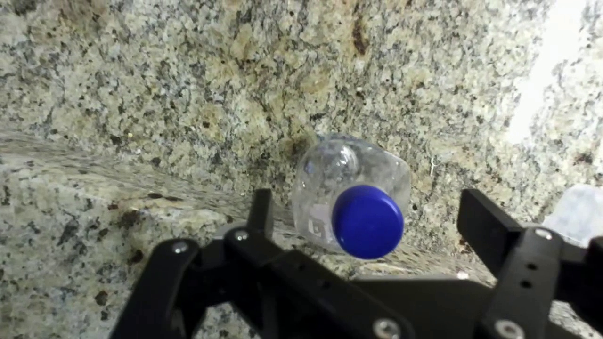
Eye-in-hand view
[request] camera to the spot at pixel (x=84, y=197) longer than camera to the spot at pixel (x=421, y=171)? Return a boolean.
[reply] False
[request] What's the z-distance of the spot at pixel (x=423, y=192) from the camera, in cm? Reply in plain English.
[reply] The spot at pixel (x=423, y=192) sits 32.5 centimetres from the camera.
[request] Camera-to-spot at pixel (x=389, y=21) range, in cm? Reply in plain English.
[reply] Measured from the camera, the spot at pixel (x=389, y=21) is 30.4 centimetres away.
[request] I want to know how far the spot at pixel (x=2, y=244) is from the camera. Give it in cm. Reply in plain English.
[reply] The spot at pixel (x=2, y=244) appears at a camera distance of 20.9 centimetres.
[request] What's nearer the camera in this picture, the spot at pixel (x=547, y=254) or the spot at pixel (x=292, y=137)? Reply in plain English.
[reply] Between the spot at pixel (x=547, y=254) and the spot at pixel (x=292, y=137), the one that comes first in depth is the spot at pixel (x=547, y=254).
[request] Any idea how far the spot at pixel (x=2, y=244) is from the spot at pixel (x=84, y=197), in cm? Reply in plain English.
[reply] The Euclidean distance from the spot at pixel (x=2, y=244) to the spot at pixel (x=84, y=197) measures 5.9 centimetres.
